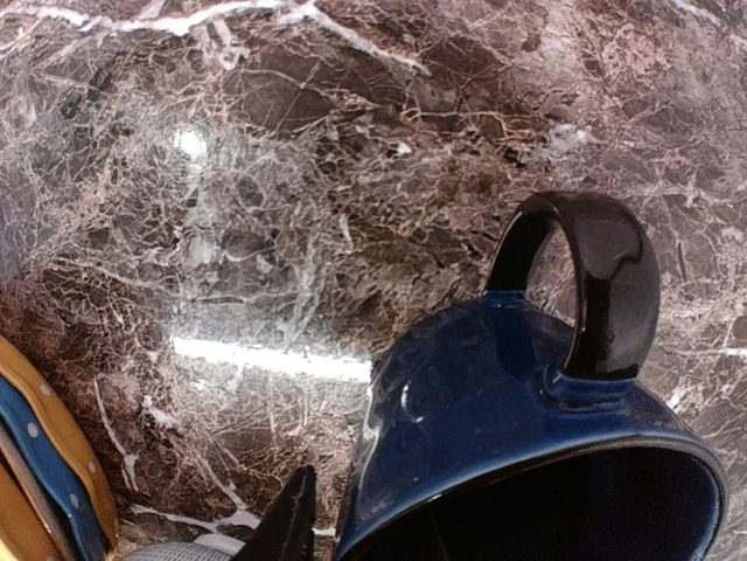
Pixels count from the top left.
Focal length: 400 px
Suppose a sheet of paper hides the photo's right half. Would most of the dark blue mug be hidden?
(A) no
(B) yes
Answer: B
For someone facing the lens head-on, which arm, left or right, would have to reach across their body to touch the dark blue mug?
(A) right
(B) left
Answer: A
